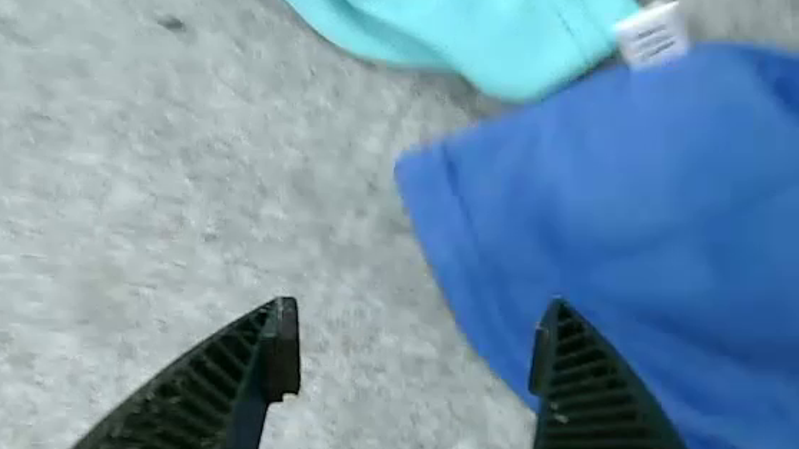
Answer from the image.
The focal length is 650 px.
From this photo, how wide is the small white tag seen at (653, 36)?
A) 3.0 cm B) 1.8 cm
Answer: B
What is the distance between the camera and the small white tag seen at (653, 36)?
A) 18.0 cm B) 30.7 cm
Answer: A
